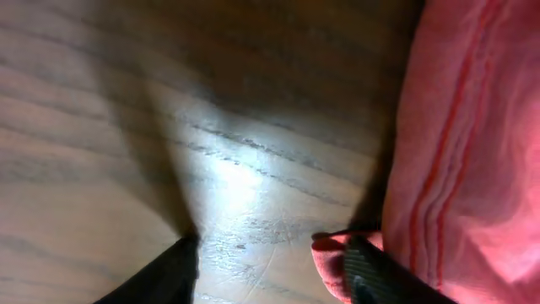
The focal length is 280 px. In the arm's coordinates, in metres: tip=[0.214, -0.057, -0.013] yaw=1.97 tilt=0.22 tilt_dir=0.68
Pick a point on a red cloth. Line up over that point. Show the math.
Red cloth: at (461, 211)
Going straight down, the gripper lands at: (269, 243)
Gap right in the picture ≈ 0.052 m
Gap up in the picture ≈ 0.027 m
Picture right, in the arm's axes = (cos(yaw), sin(yaw)) = (cos(1.97), sin(1.97)) = (-0.389, 0.921)
Picture up, in the arm's axes = (-sin(yaw), cos(yaw)) = (-0.921, -0.389)
Move = gap right · picture right + gap up · picture up = 0.052 · (-0.389, 0.921) + 0.027 · (-0.921, -0.389) = (-0.045, 0.037) m
Target = tip + move = (0.214, -0.057) + (-0.045, 0.037) = (0.169, -0.020) m
Length of the move = √((-0.045)² + 0.037²) = 0.058 m
Lined up before the move (within 0.02 m)? 0.058 ≥ 0.02, so no
